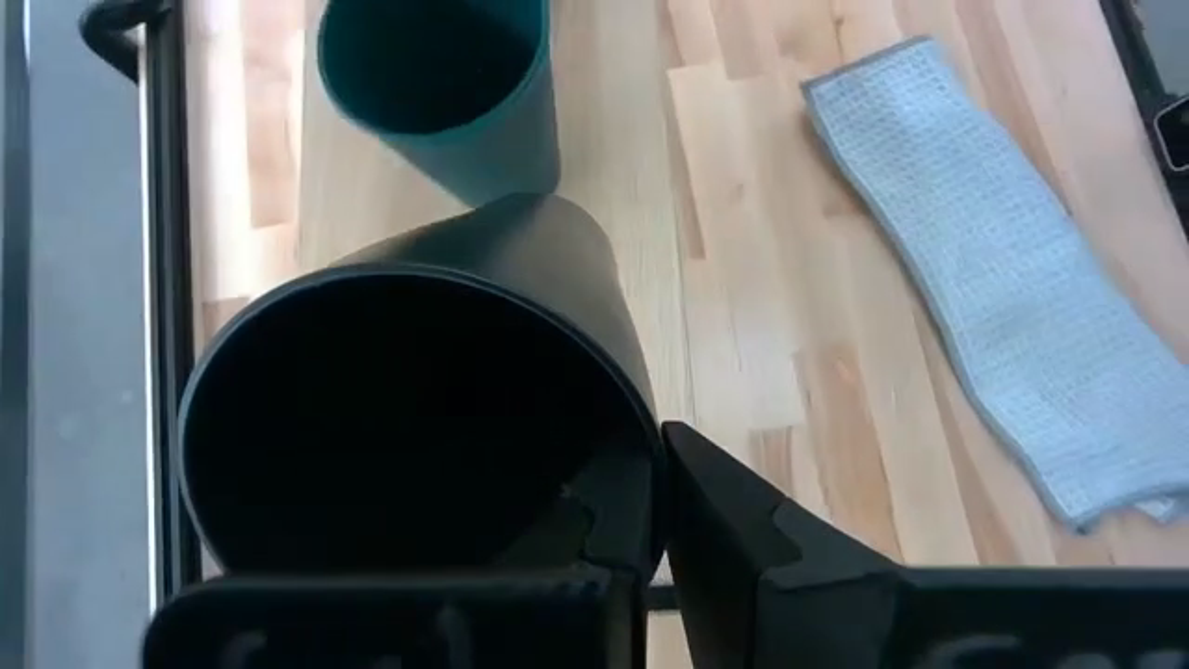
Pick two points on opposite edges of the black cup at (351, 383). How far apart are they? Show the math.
True size ≈ 6.7 cm
Edge pixels: (191, 380), (648, 389)
Size in the image = √((648 - 191)² + (389 - 380)²) = 457 px
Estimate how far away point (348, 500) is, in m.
0.121
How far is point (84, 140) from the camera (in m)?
1.546
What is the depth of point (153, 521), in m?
0.439
